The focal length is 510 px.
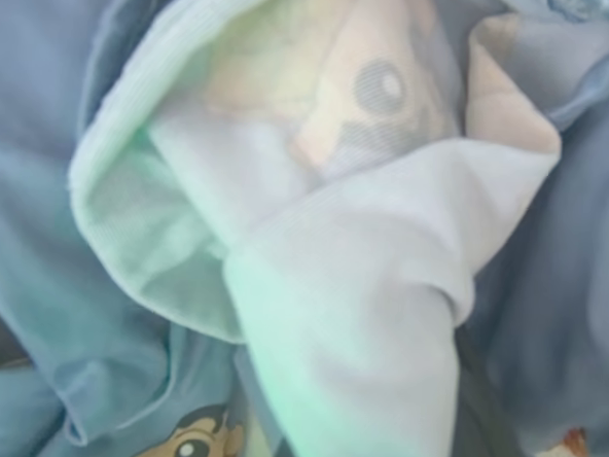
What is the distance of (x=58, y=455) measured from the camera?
0.386 feet

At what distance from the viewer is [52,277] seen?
0.10m

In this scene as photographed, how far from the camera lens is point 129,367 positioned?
0.12 m

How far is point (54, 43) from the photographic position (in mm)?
107

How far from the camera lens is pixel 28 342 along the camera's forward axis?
0.340ft

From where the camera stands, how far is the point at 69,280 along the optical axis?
0.344ft

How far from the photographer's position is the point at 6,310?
0.10m

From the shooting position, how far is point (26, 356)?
0.11 meters

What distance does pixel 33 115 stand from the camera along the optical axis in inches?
4.04

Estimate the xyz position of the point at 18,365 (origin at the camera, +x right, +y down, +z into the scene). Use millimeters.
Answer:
(-53, 26, 109)
